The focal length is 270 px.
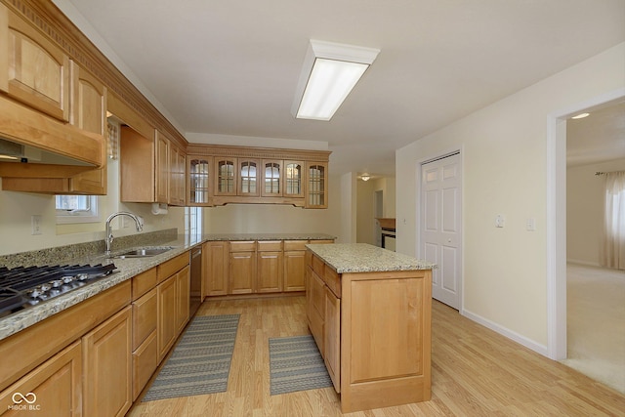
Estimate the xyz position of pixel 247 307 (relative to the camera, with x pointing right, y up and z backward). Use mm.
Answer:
(-857, -1302, -3498)

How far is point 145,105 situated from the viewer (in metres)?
2.32

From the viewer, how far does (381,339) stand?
1.67m

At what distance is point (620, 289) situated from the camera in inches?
165

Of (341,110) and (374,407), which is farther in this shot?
(341,110)

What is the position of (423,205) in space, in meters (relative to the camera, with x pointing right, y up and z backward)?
(1.68, 0.04, -4.03)

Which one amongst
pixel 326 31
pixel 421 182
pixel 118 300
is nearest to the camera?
pixel 118 300

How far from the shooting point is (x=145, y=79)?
2.36 m

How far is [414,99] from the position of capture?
271 centimetres

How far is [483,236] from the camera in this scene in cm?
292

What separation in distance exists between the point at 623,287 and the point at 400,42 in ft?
18.5

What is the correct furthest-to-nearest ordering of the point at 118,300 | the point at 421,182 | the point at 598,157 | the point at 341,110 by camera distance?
1. the point at 598,157
2. the point at 421,182
3. the point at 341,110
4. the point at 118,300

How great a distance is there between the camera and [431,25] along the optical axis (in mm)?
1655

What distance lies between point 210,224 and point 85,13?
4.78 meters

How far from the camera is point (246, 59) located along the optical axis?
2.03m

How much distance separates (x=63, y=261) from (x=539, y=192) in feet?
12.2

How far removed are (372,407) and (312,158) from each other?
3244 millimetres

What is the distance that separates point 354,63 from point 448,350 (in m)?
2.51

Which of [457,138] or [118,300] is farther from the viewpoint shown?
[457,138]

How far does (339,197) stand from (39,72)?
7.07 m

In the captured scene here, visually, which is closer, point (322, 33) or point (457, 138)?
point (322, 33)

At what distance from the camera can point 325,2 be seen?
1481 mm

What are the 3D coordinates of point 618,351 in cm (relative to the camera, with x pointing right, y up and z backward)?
(268, -125, -232)
